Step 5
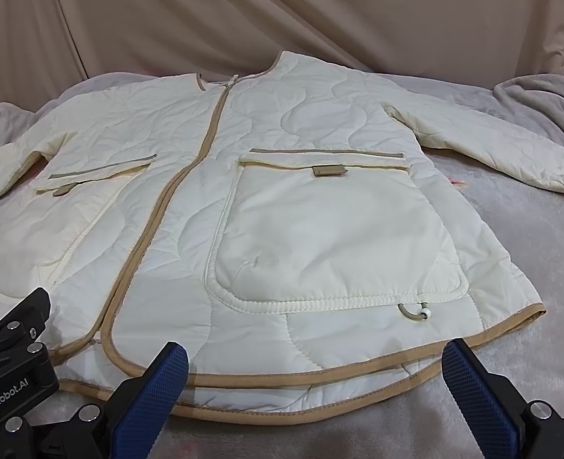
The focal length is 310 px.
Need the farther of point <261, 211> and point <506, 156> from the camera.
point <506, 156>
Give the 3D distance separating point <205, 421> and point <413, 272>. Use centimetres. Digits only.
11.4
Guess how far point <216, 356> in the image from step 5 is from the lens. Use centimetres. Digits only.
11.3
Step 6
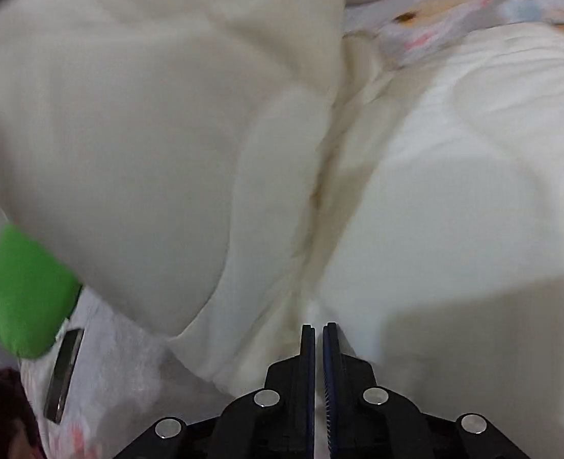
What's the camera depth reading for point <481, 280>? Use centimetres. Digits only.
11.0
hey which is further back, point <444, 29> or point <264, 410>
point <444, 29>
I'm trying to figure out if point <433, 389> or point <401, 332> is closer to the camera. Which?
point <433, 389>
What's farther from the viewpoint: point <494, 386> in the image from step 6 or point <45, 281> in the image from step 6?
point <45, 281> in the image from step 6
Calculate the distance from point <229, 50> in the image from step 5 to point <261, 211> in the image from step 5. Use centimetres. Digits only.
48.4
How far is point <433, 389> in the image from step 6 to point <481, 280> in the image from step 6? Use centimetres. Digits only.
4.9
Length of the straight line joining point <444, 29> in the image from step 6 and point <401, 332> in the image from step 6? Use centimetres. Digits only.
33.7
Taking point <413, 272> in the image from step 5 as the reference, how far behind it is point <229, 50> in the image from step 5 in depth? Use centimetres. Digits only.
38.5
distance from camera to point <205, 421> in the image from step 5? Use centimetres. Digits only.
10.4
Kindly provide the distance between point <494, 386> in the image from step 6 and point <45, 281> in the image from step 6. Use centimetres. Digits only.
61.3
